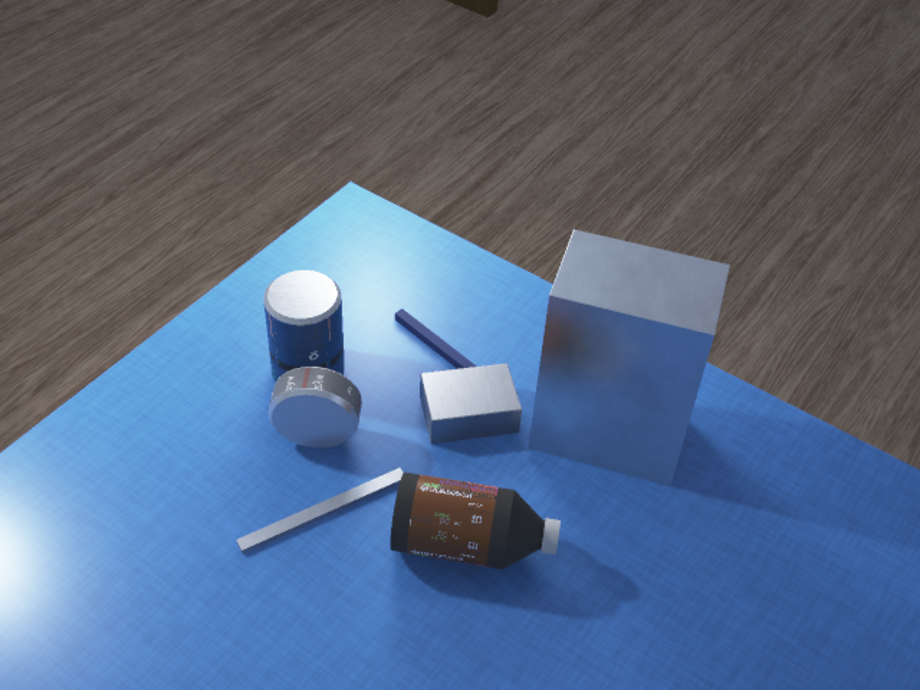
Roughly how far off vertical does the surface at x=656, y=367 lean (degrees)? 0 deg
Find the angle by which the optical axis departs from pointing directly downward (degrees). 44 deg
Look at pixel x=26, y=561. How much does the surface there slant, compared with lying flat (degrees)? 0 deg
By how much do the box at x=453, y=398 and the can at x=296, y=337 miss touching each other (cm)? 8 cm
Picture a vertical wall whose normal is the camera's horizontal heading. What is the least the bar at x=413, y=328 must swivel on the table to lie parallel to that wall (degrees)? 46 deg
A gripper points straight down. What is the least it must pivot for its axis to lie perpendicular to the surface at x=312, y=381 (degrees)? 1 deg
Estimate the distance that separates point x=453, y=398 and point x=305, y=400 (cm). 15 cm
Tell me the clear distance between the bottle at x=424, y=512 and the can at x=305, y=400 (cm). 8 cm
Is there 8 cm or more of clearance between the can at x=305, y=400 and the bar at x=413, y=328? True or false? true
